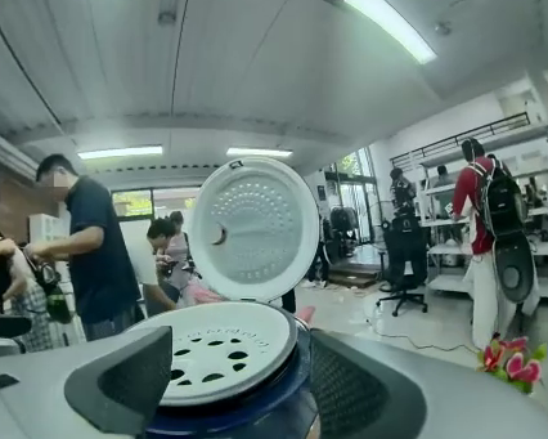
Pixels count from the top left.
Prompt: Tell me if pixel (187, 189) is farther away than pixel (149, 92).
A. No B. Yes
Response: B

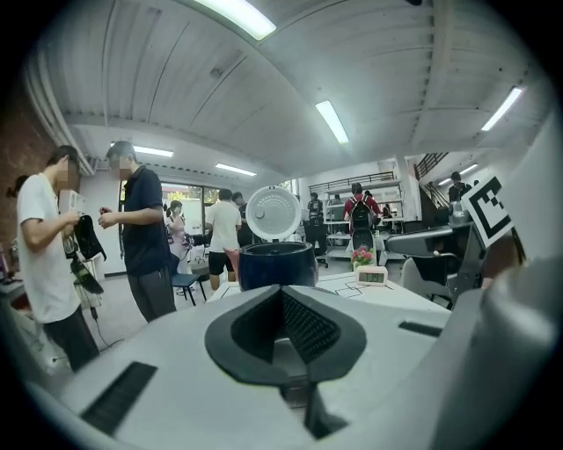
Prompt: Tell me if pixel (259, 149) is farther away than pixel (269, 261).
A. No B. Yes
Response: B

